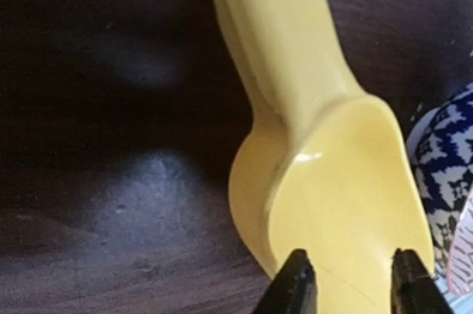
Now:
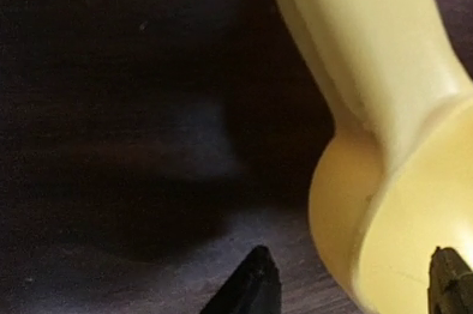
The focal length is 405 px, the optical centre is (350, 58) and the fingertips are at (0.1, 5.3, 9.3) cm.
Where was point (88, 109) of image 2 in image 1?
[55, 89]
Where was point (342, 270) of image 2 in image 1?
[255, 233]
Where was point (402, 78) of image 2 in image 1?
[305, 78]
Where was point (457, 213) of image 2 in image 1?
[349, 195]
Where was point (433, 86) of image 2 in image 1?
[328, 85]
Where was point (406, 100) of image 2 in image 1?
[307, 93]
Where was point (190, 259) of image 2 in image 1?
[124, 233]
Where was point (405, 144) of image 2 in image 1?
[305, 126]
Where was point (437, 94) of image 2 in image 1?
[331, 91]
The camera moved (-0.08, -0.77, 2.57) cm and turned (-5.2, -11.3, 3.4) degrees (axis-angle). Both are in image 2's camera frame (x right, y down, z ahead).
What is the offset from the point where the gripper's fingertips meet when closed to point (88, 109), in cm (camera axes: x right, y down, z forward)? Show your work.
In image 1: (55, 89)
Lens distortion: too large to triangulate
Estimated depth ≈ 7.5 cm
Right of the camera ≈ -5.7 cm
Down from the camera ≈ 1.1 cm
Offset = (right, down, depth) - fingertips = (-5.7, 1.1, 7.5) - (0.1, 5.3, 9.3) = (-5.8, -4.2, -1.8) cm
Between the fingers? no
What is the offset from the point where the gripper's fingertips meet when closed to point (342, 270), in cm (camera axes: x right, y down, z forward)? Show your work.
In image 1: (255, 233)
Lens distortion: noticeable, but triangulation still works here
Without the rotation = (255, 233) rotated by (5.2, 11.3, -3.4) degrees = (347, 190)
Parallax in y = 190 - 270 = -80 px
Pixels from centre = 190 - 58 = 132 px
Depth = (focal length × move down - pixels from centre × move ahead) / parallax = (405 × (-0.77) - 132 × 2.57) / (-80) = (-311.85 - 339.24) / (-80) = -651.09 / (-80) = 8.1 cm
Right of the camera ≈ -0.2 cm
Down from the camera ≈ 4.7 cm
Offset = (right, down, depth) - fingertips = (-0.2, 4.7, 8.1) - (0.1, 5.3, 9.3) = (-0.3, -0.6, -1.2) cm
Between the fingers? maybe
